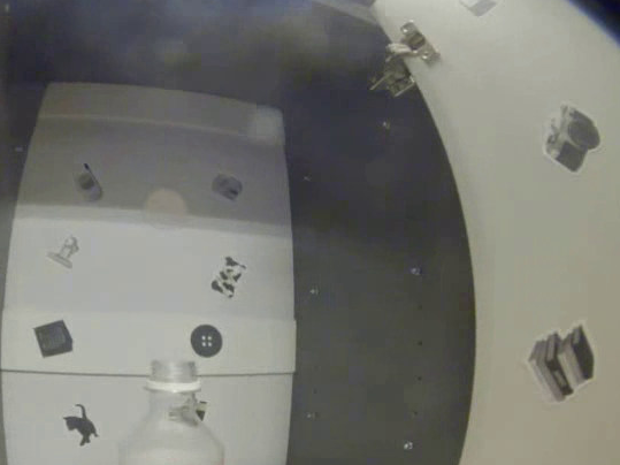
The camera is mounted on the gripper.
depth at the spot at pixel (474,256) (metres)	0.264
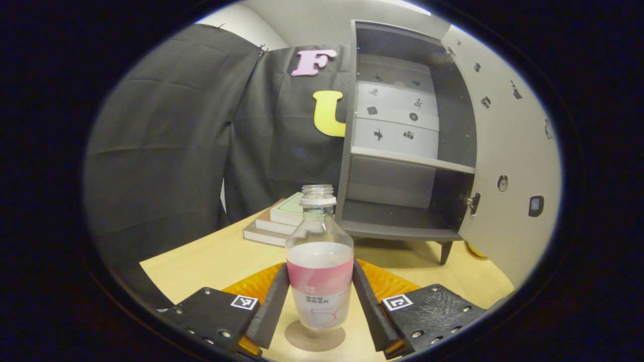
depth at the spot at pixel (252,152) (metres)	0.944
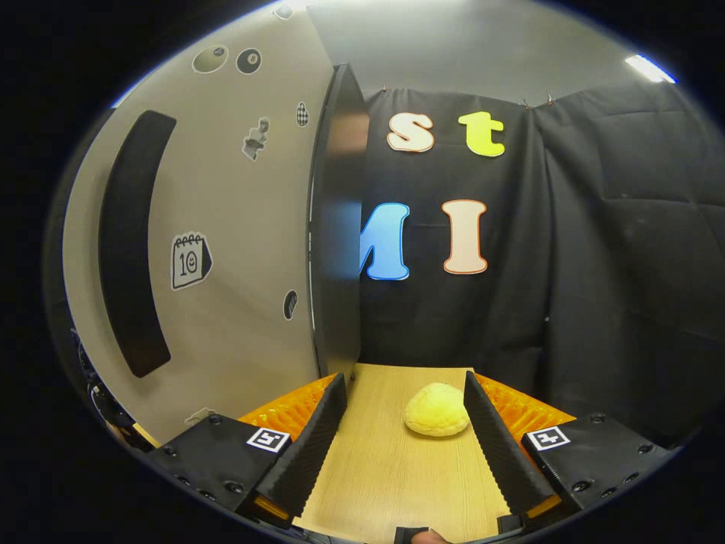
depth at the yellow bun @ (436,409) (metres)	0.424
